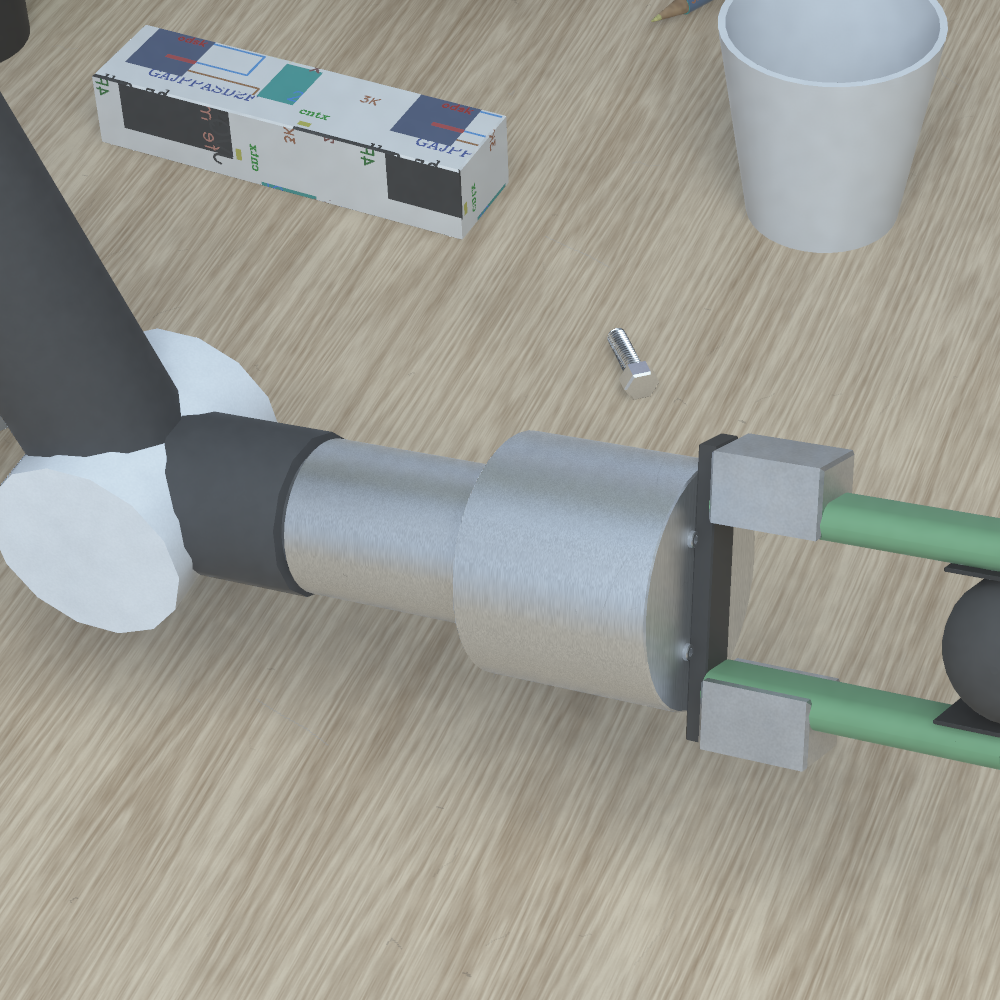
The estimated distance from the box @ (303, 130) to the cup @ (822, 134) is 22 centimetres.
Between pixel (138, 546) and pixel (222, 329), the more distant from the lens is pixel (222, 329).
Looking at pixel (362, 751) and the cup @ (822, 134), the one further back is the cup @ (822, 134).
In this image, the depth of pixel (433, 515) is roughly 82 centimetres.
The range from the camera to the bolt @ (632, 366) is 106 centimetres.
